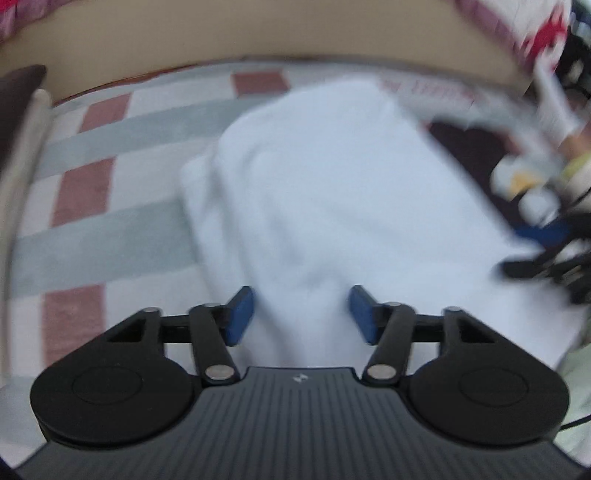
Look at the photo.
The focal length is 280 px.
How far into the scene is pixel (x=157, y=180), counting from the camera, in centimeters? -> I'd estimate 21.2 cm.
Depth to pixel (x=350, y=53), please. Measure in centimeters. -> 37.9 cm from the camera.
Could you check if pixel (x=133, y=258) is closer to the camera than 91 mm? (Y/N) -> N.
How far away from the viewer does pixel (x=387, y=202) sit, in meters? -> Its depth is about 0.193 m.
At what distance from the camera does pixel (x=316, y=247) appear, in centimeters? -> The camera is 16.7 cm from pixel (x=316, y=247).
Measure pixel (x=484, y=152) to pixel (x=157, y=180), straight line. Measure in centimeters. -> approx 39.0 cm
